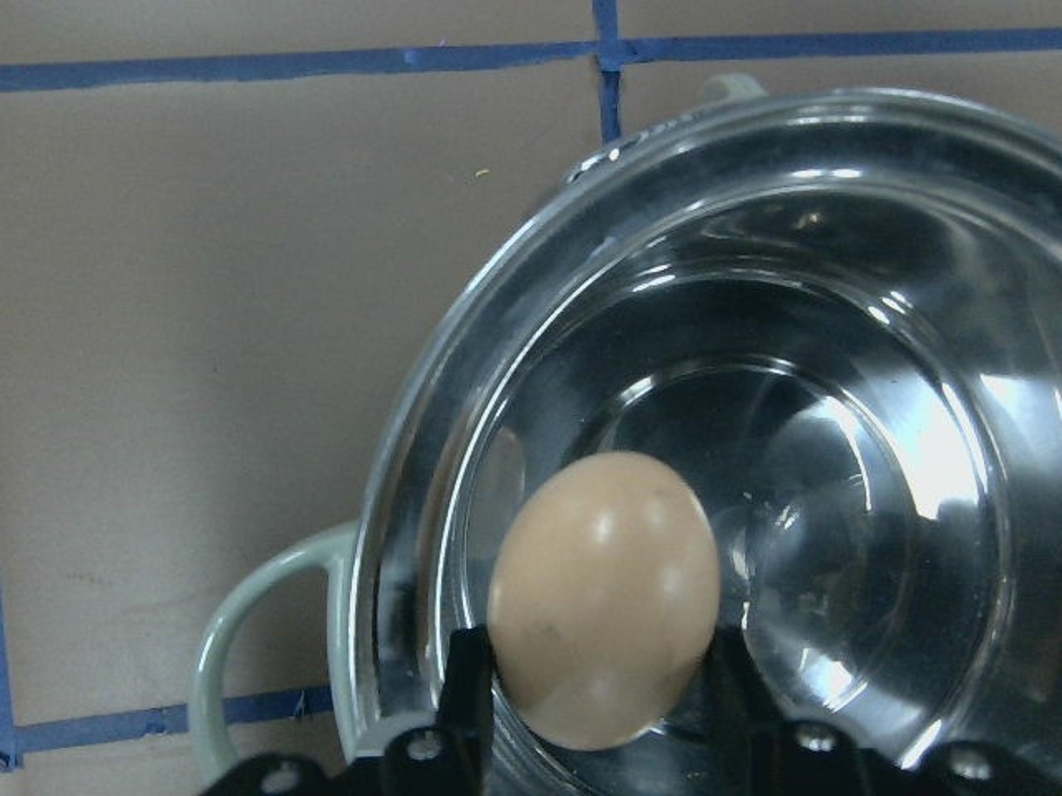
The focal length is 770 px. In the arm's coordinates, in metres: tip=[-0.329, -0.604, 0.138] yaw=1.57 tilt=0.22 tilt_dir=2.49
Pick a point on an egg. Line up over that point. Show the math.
Egg: at (604, 601)
Spot straight below the gripper: (595, 676)
Offset right in the image: about -0.002 m
Offset up in the image: about 0.019 m
Image right, in the arm's axes = (cos(yaw), sin(yaw)) = (cos(1.57), sin(1.57)) = (0.001, 1.000)
Image up, in the arm's axes = (-sin(yaw), cos(yaw)) = (-1.000, 0.001)
Move = offset right * image right + offset up * image up = -0.002 * (0.001, 1.000) + 0.019 * (-1.000, 0.001) = (-0.019, -0.002) m
Target = tip + move = (-0.329, -0.604) + (-0.019, -0.002) = (-0.348, -0.606) m
Length of the move = sqrt((-0.019)^2 + (-0.002)^2) = 0.019 m
Lined up to begin with (within 0.02 m)? 0.019 < 0.02, so yes
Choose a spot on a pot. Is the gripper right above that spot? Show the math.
Pot: at (931, 299)
Spot straight below the gripper: (595, 676)
Offset right in the image: about 0.121 m
Offset up in the image: about 0.092 m
Image right, in the arm's axes = (cos(yaw), sin(yaw)) = (cos(1.57), sin(1.57)) = (0.001, 1.000)
Image up, in the arm's axes = (-sin(yaw), cos(yaw)) = (-1.000, 0.001)
Move = offset right * image right + offset up * image up = 0.121 * (0.001, 1.000) + 0.092 * (-1.000, 0.001) = (-0.092, 0.121) m
Target = tip + move = (-0.329, -0.604) + (-0.092, 0.121) = (-0.421, -0.483) m
Length of the move = sqrt((-0.092)^2 + 0.121^2) = 0.152 m
Lined up (within 0.02 m)? 0.152 >= 0.02, so no
